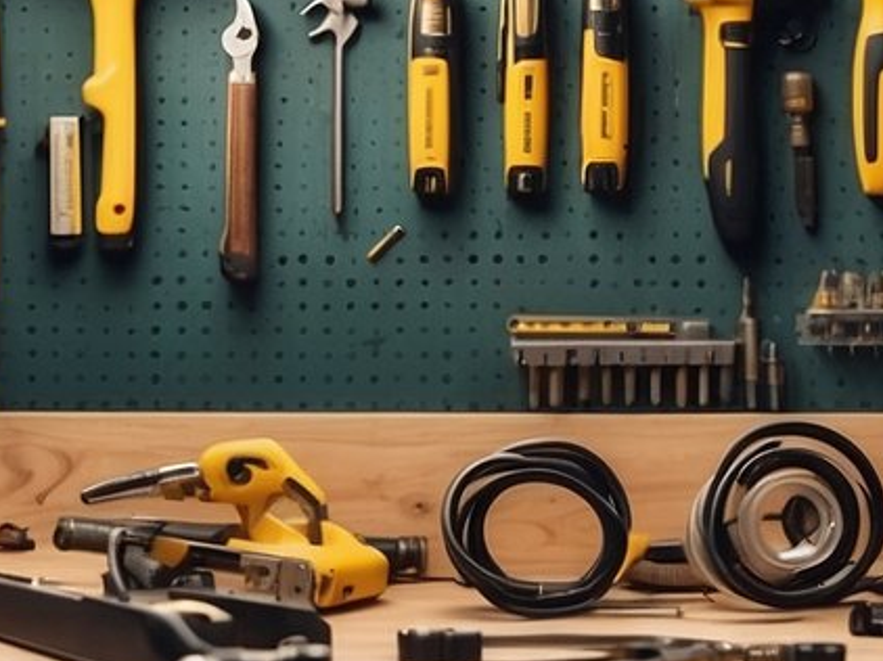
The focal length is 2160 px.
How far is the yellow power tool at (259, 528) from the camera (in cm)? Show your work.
Edges: (113, 477), (380, 596)
Real span across the view ≈ 31.7 cm
Apparent span = √((380 − 113)² + (596 − 477)²) = 292 px
Depth = focal length × real span / apparent span = 2160 × 31.7 / 292 = 234.5 cm
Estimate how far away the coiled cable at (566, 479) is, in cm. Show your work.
Edges: (439, 529), (633, 529)
Real span across the view ≈ 20.3 cm
Apparent span = 633 − 439 = 194 px
Depth = focal length × real span / apparent span = 2160 × 20.3 / 194 = 226.0 cm
